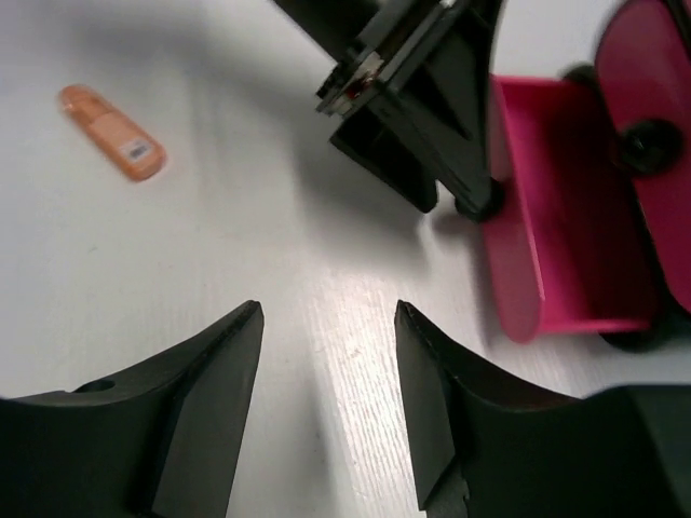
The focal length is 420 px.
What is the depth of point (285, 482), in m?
0.228
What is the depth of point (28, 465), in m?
0.046
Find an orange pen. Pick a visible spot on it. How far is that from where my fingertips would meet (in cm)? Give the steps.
Where the fingertips would meet: at (327, 312), depth ≈ 14.9 cm
Orange pen: at (133, 150), depth ≈ 26.8 cm
Forward = object depth − fingertip depth = 26.8 − 14.9 = 11.9 cm
Right of the fingertips ≈ -12.9 cm
Down from the fingertips ≈ -9.0 cm
Total distance = √(forward² + right² + down²) = √(11.9² + (-12.9)² + (-9.0)²) = 19.7 cm
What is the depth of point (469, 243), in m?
0.289
